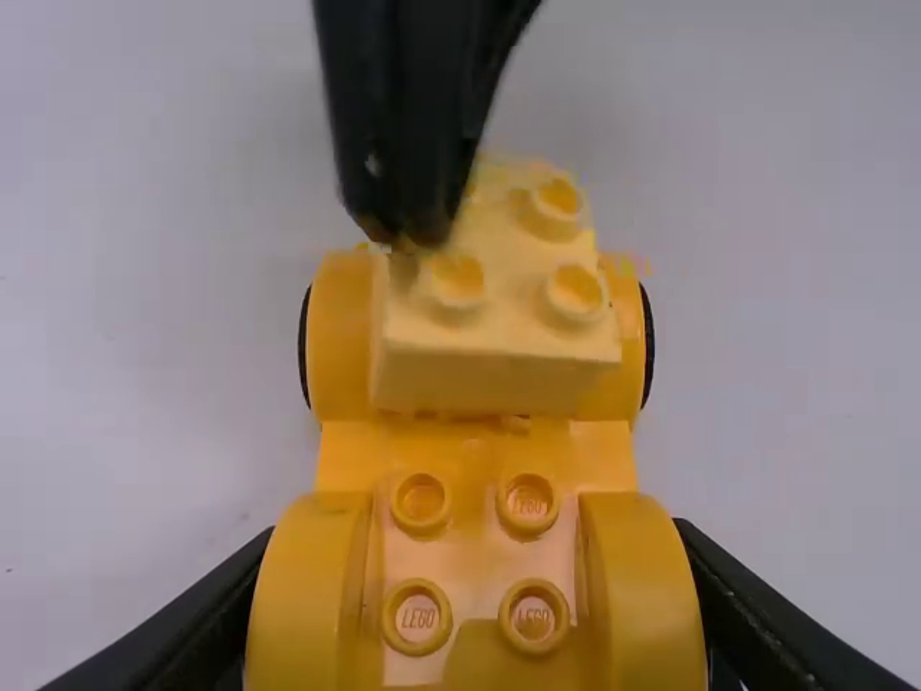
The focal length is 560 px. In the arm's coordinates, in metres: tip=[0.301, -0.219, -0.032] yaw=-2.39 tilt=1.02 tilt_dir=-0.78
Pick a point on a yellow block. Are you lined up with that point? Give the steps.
Yellow block: at (502, 376)
Spot straight below the gripper: (475, 554)
Offset right in the image ≈ 0.006 m
Offset up in the image ≈ 0.018 m
Image right, in the arm's axes = (cos(yaw), sin(yaw)) = (cos(-2.39), sin(-2.39)) = (-0.731, -0.683)
Image up, in the arm's axes = (-sin(yaw), cos(yaw)) = (0.683, -0.731)
Move = offset right * image right + offset up * image up = 0.006 * (-0.731, -0.683) + 0.018 * (0.683, -0.731) = (0.008, -0.017) m
New position = tip + move = (0.301, -0.219) + (0.008, -0.017) = (0.309, -0.236) m
Length of the move = sqrt(0.008^2 + (-0.017)^2) = 0.019 m
Lined up (within 0.02 m)? 0.019 < 0.02, so yes
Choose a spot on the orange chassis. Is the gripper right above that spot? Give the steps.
Orange chassis: at (477, 438)
Spot straight below the gripper: (475, 554)
Offset right in the image ≈ 0.001 m
Offset up in the image ≈ 0.016 m
Image right, in the arm's axes = (cos(yaw), sin(yaw)) = (cos(-2.39), sin(-2.39)) = (-0.731, -0.683)
Image up, in the arm's axes = (-sin(yaw), cos(yaw)) = (0.683, -0.731)
Move = offset right * image right + offset up * image up = 0.001 * (-0.731, -0.683) + 0.016 * (0.683, -0.731) = (0.010, -0.012) m
New position = tip + move = (0.301, -0.219) + (0.010, -0.012) = (0.311, -0.231) m
Length of the move = sqrt(0.010^2 + (-0.012)^2) = 0.016 m
Lined up (within 0.02 m)? 0.016 < 0.02, so yes
